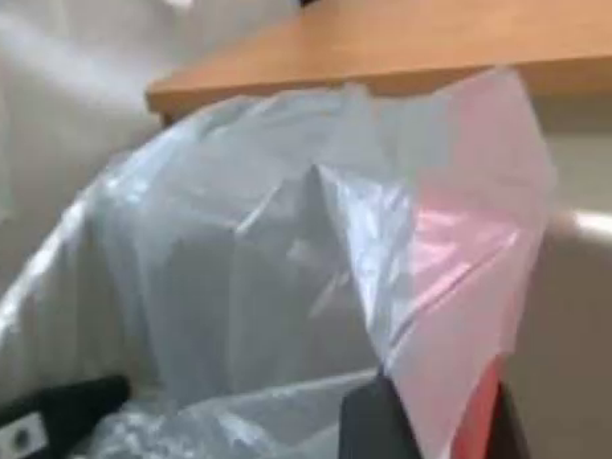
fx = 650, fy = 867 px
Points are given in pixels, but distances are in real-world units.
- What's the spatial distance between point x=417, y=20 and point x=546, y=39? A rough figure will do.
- Around 5 inches
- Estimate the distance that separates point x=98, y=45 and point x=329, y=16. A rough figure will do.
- Around 8 inches
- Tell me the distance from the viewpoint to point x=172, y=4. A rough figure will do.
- Around 23 inches
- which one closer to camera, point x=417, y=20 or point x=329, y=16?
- Point x=417, y=20
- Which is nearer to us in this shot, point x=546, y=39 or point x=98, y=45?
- Point x=546, y=39
